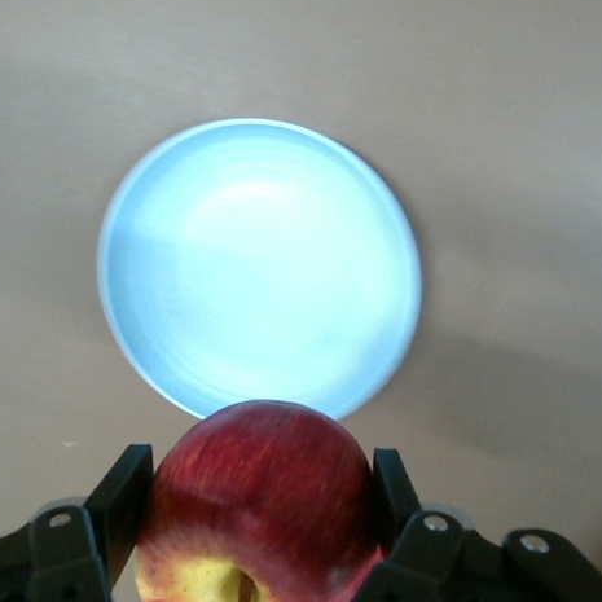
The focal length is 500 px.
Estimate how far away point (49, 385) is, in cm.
38.2
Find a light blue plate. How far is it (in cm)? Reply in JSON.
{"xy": [259, 262], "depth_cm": 32.3}
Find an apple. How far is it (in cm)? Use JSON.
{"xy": [259, 517], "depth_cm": 12.0}
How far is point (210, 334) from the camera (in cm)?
34.0
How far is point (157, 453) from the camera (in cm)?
38.3
